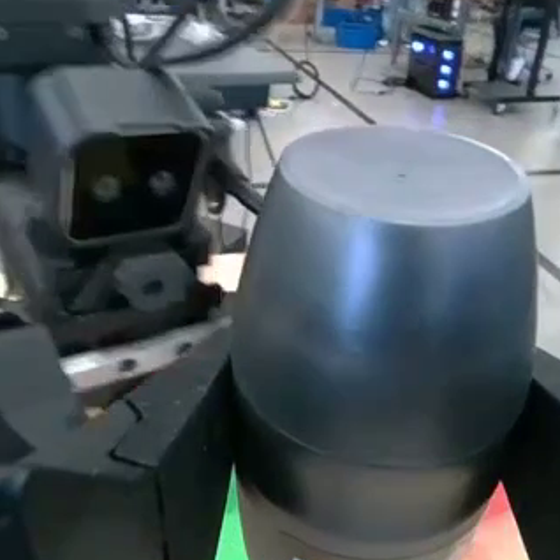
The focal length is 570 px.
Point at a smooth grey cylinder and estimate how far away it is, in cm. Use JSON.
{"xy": [386, 307], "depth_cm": 6.7}
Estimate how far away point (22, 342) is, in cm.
14.4
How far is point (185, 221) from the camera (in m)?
0.200
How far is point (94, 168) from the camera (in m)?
0.168
